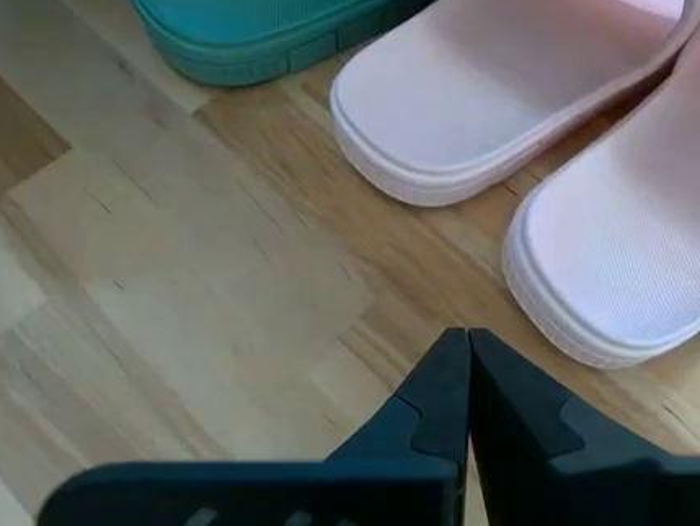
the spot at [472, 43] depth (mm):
227
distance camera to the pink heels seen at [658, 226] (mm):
189
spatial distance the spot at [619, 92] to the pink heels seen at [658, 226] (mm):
63
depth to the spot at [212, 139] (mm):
239
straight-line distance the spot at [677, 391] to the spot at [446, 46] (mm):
169
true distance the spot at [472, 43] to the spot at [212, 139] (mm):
120
